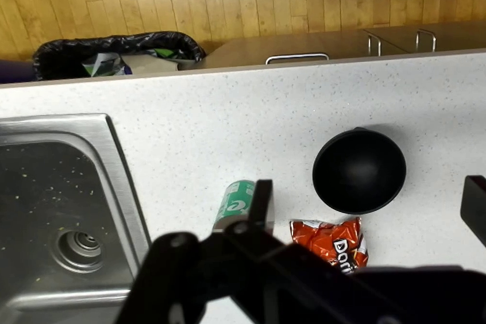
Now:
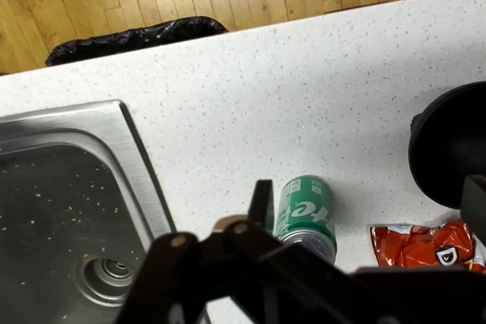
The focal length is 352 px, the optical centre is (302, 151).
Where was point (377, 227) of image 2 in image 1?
[295, 221]
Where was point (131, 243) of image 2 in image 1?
[102, 220]
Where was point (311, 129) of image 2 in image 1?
[250, 147]
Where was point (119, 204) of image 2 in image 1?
[96, 189]
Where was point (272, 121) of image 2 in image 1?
[221, 139]
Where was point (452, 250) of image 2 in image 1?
[344, 241]
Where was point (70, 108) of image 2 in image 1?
[66, 116]
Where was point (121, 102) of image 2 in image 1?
[107, 115]
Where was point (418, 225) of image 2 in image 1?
[325, 222]
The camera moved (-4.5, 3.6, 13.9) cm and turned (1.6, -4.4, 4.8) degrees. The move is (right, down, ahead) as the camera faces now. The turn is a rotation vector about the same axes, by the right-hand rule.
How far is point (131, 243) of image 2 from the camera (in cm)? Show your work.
Same point in image 1: (102, 220)
Lens distortion: small
Without the rotation = (102, 220) rotated by (-1.6, 4.4, -4.8) degrees = (142, 242)
Shift in x = 142 - 131 = 11 px
Pixels from centre = 142 - 302 = -160 px
Depth = (focal length × move right - pixels from centre × move ahead) / shift = (352 × (-4.5) - (-160) × 13.9) / 11 = (-1584 - (-2224)) / 11 = 640 / 11 = 58.2 cm
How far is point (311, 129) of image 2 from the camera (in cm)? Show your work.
Same point in image 1: (250, 147)
Lens distortion: small
Without the rotation = (250, 147) rotated by (-1.6, 4.4, -4.8) degrees = (278, 160)
Shift in x = 278 - 311 = -33 px
Pixels from centre = 278 - 302 = -24 px
Depth = (focal length × move right - pixels from centre × move ahead) / shift = (352 × (-4.5) - (-24) × 13.9) / (-33) = (-1584 - (-333.6)) / (-33) = -1250.4 / (-33) = 37.9 cm
